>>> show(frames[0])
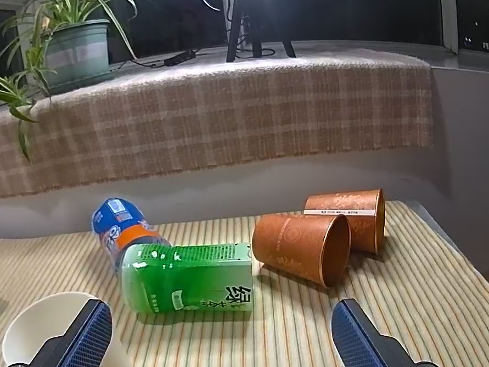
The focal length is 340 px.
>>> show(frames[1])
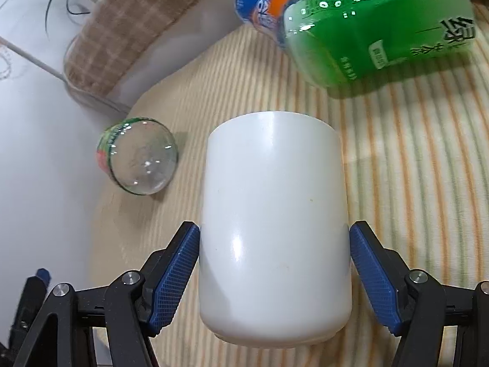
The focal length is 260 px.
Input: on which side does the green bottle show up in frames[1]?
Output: right
